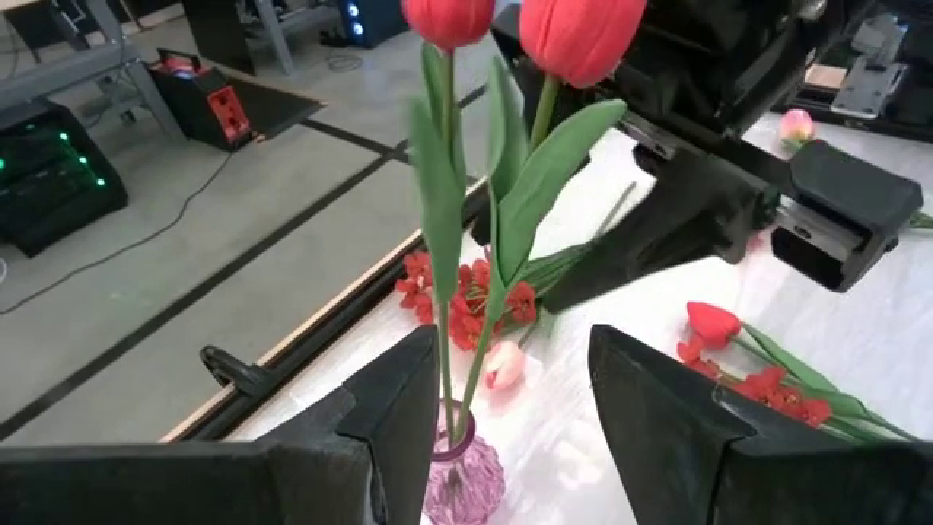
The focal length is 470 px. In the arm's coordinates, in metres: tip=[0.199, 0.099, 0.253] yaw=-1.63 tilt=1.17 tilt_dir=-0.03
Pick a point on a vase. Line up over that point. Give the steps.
Vase: at (464, 479)
Spot straight below the gripper: below the picture
Offset right in the picture ~ -0.029 m
Offset up in the picture ~ 0.050 m
Picture right, in the arm's axes = (cos(yaw), sin(yaw)) = (cos(-1.63), sin(-1.63)) = (-0.059, -0.998)
Picture up, in the arm's axes = (-sin(yaw), cos(yaw)) = (0.998, -0.059)
Move = offset right * picture right + offset up * picture up = -0.029 * (-0.059, -0.998) + 0.050 * (0.998, -0.059) = (0.052, 0.026) m
Target = tip + move = (0.199, 0.099) + (0.052, 0.026) = (0.251, 0.125) m
Distance to move = sqrt(0.052**2 + 0.026**2) = 0.058 m
Lined up already (within 0.02 m)? 0.058 >= 0.02, so no
